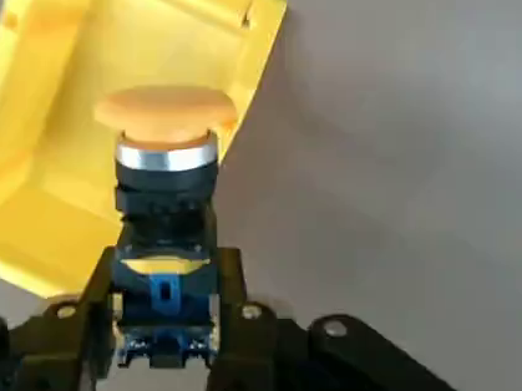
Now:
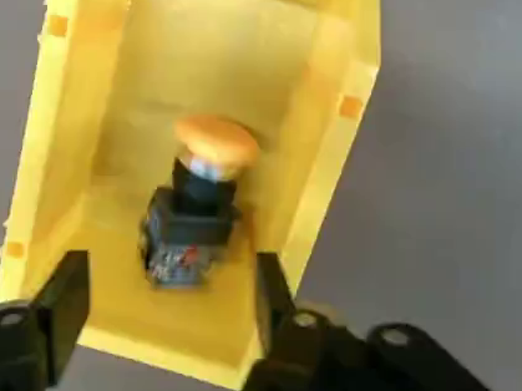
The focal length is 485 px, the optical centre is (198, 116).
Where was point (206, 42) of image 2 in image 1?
[145, 50]
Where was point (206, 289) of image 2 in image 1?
moved
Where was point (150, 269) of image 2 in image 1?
moved
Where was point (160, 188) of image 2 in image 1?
moved
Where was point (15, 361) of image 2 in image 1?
on the gripper
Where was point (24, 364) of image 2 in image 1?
on the gripper
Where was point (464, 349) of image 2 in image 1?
hidden
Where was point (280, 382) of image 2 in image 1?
on the gripper
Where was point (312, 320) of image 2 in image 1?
on the gripper
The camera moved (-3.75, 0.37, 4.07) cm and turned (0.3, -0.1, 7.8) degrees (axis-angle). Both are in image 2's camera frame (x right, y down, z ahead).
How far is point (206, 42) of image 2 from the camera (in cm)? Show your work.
In image 1: (145, 50)
Lens distortion: small
Without the rotation = (145, 50) rotated by (-0.3, 0.1, -7.8) degrees = (138, 60)
Disparity in x = 138 - 206 = -68 px
Pixels from centre = 138 - 198 = -60 px
Depth = (focal length · move right - pixels from centre · move ahead) / disparity = (485 · (-3.75) - (-60) · 4.07) / (-68) = (-1818.75 - (-244.2)) / (-68) = -1574.55 / (-68) = 23.2 cm
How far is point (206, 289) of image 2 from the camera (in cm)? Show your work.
In image 1: it moved, so can't triangulate
Estimated depth ≈ 23.5 cm
